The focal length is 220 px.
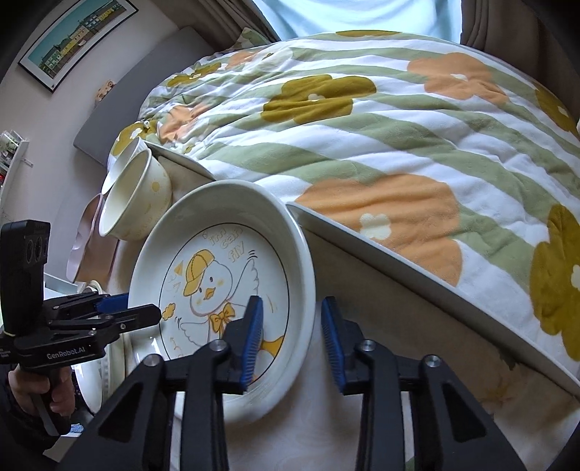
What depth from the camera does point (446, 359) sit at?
81mm

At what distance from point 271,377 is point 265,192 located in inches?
4.17

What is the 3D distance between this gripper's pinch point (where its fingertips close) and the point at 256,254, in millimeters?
44

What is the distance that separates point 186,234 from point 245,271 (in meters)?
0.073

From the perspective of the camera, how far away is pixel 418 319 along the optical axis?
9.4cm

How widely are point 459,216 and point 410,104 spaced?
0.874ft

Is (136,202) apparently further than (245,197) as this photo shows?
Yes

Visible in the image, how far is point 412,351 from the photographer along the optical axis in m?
0.092

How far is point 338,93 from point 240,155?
0.287 m

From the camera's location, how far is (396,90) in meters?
0.374

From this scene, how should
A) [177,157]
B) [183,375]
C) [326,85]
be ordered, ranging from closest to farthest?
[183,375], [177,157], [326,85]

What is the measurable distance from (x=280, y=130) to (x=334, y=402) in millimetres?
499

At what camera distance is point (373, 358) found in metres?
0.068

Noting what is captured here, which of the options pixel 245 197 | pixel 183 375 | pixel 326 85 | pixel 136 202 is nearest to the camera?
pixel 183 375

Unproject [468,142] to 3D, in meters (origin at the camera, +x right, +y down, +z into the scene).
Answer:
(0.337, -0.199, 0.283)

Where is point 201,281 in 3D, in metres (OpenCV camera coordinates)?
(-0.069, 0.027, 0.161)

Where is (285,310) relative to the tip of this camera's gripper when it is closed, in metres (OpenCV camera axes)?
(-0.004, 0.001, -0.001)

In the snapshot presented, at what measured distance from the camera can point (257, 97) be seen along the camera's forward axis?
1.799ft

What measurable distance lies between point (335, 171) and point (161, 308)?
328 millimetres

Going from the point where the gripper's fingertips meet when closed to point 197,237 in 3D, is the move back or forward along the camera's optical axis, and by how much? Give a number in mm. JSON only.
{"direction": "forward", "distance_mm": 50}

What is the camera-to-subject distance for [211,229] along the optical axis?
17.4 centimetres

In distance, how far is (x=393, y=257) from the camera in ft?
0.270

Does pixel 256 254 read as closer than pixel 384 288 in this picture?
No

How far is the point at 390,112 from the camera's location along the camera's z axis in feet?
1.159

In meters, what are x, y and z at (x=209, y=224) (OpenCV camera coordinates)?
(-0.067, -0.019, 0.174)

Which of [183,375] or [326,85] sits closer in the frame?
[183,375]

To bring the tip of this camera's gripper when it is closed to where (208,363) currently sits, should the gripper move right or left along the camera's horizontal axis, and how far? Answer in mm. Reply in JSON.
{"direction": "left", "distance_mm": 30}
